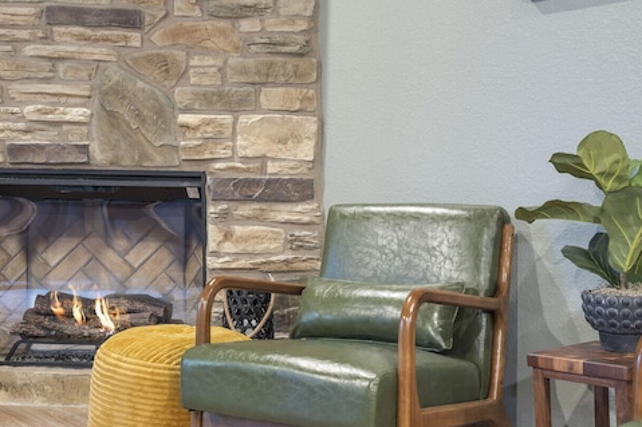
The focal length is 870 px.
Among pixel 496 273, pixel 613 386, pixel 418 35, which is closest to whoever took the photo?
pixel 613 386

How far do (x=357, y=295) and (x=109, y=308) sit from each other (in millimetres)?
1495

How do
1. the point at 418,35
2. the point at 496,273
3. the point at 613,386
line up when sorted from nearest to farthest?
1. the point at 613,386
2. the point at 496,273
3. the point at 418,35

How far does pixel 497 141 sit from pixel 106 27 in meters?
1.54

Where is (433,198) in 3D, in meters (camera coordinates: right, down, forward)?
(0.38, -0.05, 2.91)

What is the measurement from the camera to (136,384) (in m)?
2.44

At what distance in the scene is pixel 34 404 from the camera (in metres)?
3.27

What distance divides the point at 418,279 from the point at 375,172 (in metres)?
0.65

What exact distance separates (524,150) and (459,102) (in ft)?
1.01

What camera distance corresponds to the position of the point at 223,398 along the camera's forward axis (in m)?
2.13

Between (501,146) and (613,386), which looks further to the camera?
(501,146)

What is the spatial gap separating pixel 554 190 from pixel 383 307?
0.65 m

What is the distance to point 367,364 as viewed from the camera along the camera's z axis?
192 centimetres

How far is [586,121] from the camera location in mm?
2494

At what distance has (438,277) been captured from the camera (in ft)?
8.28

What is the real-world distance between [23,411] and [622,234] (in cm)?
224

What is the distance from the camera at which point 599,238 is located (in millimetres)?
2253

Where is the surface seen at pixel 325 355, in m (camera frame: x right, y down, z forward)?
(0.01, 0.33, 2.01)

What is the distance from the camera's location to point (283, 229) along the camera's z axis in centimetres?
324

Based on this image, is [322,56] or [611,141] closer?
[611,141]

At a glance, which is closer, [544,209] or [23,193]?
[544,209]

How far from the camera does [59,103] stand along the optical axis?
3.28 metres

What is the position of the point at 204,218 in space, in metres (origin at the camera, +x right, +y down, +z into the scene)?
(-0.44, 0.02, 3.30)
